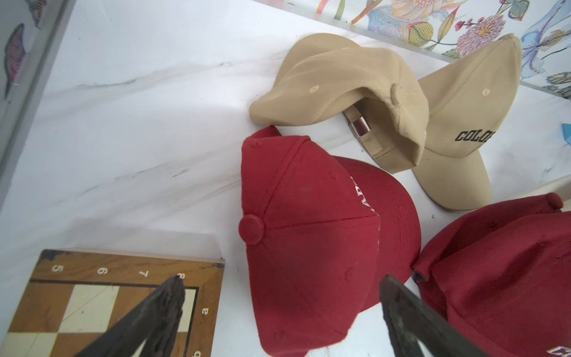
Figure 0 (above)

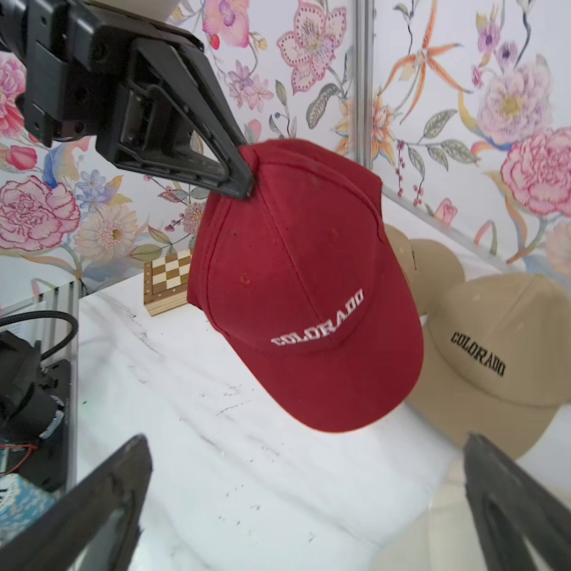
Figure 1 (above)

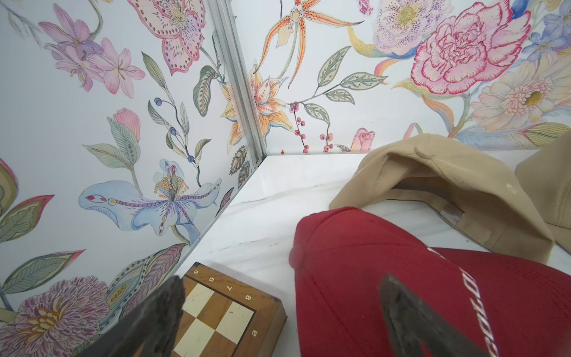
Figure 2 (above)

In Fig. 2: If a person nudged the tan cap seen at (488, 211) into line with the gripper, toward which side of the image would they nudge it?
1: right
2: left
2
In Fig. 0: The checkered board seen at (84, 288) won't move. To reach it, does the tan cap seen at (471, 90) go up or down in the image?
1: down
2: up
1
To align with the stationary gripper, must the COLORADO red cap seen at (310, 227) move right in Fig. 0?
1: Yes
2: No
2
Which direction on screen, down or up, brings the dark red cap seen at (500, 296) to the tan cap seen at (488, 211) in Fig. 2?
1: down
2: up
2
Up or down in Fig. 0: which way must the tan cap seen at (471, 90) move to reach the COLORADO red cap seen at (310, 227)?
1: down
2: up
1
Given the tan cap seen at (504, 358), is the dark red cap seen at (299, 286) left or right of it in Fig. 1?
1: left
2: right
1
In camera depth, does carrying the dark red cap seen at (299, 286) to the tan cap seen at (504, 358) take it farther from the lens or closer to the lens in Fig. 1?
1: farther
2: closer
1
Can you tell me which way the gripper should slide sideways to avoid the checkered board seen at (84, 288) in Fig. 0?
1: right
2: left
1
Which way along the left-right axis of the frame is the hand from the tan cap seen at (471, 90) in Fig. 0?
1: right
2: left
2
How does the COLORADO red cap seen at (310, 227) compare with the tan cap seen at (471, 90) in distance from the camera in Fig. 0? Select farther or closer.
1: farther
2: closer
2
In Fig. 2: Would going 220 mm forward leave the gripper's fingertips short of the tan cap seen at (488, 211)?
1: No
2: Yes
1
